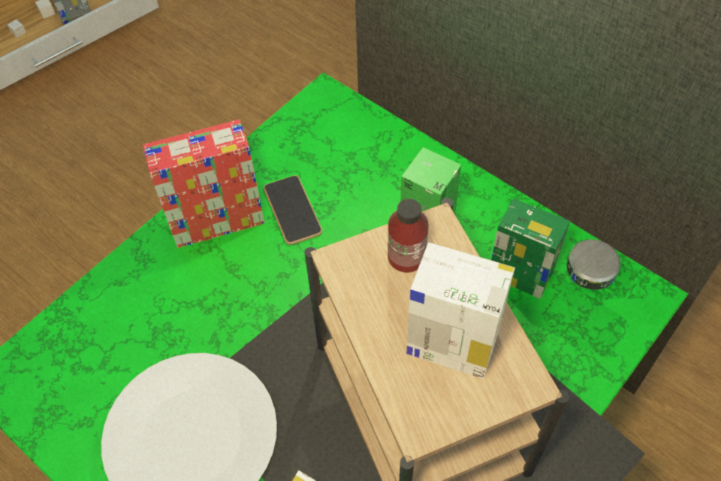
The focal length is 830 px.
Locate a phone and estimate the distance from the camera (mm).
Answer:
(293, 210), 1503 mm

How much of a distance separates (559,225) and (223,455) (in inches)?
24.65

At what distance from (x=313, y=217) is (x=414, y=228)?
19.24 inches

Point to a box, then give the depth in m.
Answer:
(205,183), 1.355 m

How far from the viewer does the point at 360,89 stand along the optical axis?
1.879m

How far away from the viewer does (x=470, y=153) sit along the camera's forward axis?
1761 mm

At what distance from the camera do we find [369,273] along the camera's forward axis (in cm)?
110.0

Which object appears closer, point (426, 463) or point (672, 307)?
point (426, 463)

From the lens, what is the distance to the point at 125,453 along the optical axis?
125.4 cm

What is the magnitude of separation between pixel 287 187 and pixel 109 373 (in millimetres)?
455

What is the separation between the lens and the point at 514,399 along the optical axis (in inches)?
39.32

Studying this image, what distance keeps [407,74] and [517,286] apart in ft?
1.817

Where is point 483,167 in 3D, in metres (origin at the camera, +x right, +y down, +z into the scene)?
(0.261, -0.154, 1.765)

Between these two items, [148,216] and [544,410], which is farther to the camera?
[148,216]

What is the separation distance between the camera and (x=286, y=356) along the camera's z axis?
1.350m

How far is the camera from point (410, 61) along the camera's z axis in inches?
66.36

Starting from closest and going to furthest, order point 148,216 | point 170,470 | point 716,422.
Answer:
point 170,470, point 716,422, point 148,216

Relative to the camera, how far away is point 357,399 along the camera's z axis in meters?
1.292

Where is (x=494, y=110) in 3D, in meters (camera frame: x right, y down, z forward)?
(0.260, -0.253, 1.611)
